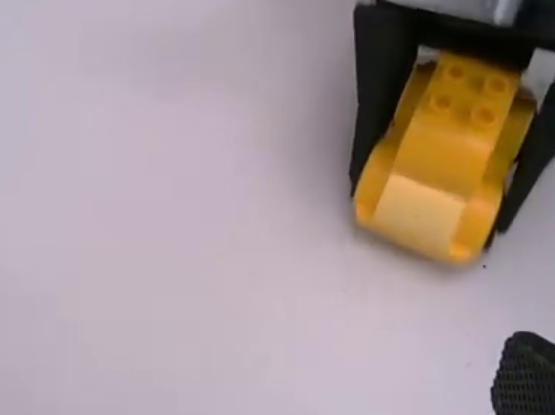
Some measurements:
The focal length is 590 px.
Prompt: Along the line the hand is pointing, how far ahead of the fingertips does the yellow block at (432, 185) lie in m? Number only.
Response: 0.133

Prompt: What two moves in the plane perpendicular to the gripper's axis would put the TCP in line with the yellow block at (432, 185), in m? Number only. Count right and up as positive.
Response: [+0.086, -0.039]

